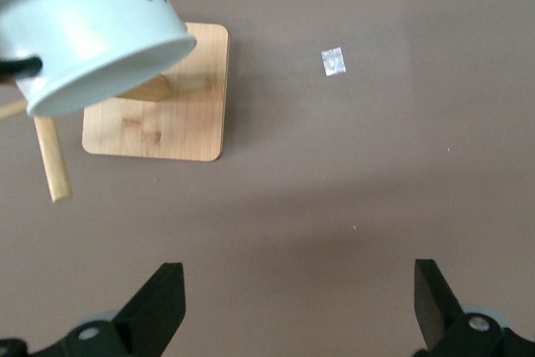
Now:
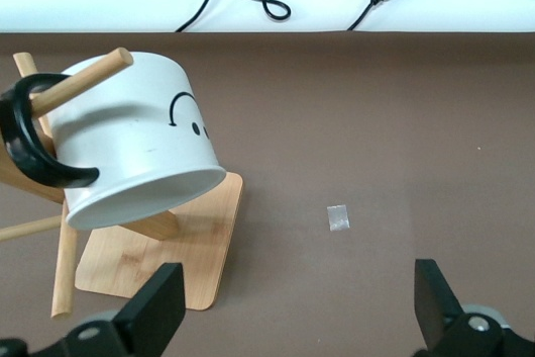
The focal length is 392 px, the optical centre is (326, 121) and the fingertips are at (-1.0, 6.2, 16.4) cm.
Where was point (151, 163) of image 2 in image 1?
[101, 42]
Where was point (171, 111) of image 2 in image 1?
out of view
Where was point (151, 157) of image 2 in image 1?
[99, 35]
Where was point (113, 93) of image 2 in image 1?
out of view
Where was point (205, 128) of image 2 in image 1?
out of view
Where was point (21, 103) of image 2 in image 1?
out of view
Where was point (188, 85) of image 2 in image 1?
out of view
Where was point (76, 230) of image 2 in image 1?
[49, 116]
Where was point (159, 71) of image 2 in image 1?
out of view
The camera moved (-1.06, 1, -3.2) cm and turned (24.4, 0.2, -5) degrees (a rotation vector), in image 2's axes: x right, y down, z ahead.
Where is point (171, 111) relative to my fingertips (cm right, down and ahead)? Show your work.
Same point in image 1: out of view, so can't triangulate
Depth by eye ≈ 23.8 cm
Right of the camera = (x - centre x) * depth / focal length = (171 - 326) * 23.8 / 392 = -9.4 cm
Down from the camera = (y - centre y) * depth / focal length = (111 - 121) * 23.8 / 392 = -0.6 cm
Offset = (right, down, depth) - fingertips = (-9.4, -0.6, 23.8) - (-1.0, 6.2, 16.4) = (-8.4, -6.8, 7.4) cm
Would the fingertips close on that exact spot? no
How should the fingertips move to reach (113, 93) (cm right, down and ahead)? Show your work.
Same point in image 1: out of view, so can't triangulate
Depth by eye ≈ 22.4 cm
Right of the camera = (x - centre x) * depth / focal length = (113 - 326) * 22.4 / 392 = -12.2 cm
Down from the camera = (y - centre y) * depth / focal length = (93 - 121) * 22.4 / 392 = -1.6 cm
Offset = (right, down, depth) - fingertips = (-12.2, -1.6, 22.4) - (-1.0, 6.2, 16.4) = (-11.2, -7.8, 6.0) cm
Would the fingertips close on that exact spot? no
